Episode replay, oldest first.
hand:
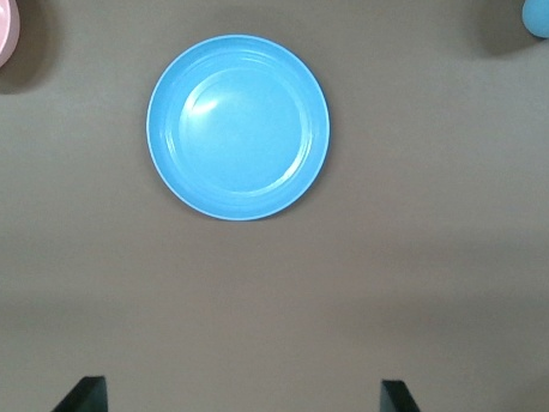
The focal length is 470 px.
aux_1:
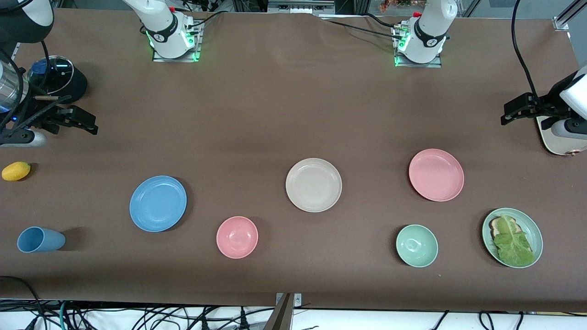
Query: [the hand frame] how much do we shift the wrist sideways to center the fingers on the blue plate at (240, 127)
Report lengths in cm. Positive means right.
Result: -2.9
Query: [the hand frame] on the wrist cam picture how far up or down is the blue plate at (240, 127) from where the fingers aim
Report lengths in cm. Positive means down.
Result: -12.4
